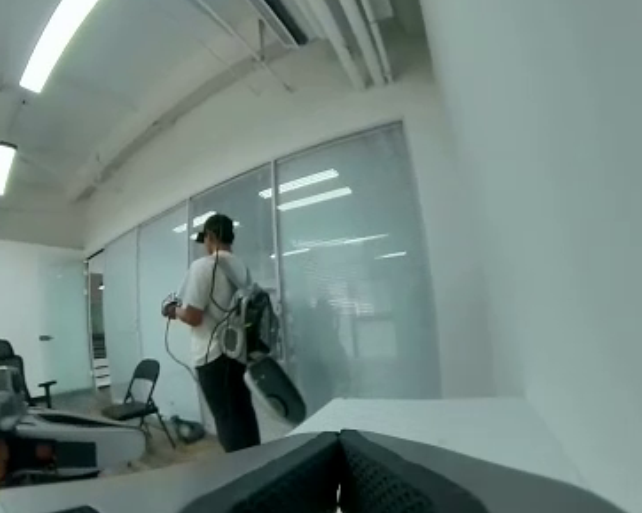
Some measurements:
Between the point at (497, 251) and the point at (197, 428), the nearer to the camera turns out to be the point at (497, 251).
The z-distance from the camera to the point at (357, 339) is 5.6 feet.
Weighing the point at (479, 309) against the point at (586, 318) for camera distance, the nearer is the point at (586, 318).
